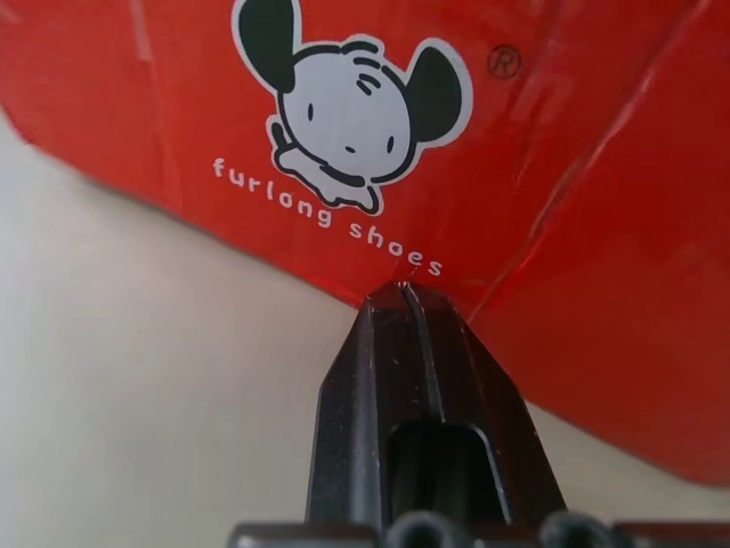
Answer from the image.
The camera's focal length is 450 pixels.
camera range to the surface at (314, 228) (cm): 9.7
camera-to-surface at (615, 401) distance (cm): 9.4
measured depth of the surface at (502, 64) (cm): 6.1
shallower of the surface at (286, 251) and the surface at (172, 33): surface at (172, 33)
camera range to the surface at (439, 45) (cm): 6.2
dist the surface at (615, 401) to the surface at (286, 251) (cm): 8.0
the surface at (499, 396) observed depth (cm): 6.2
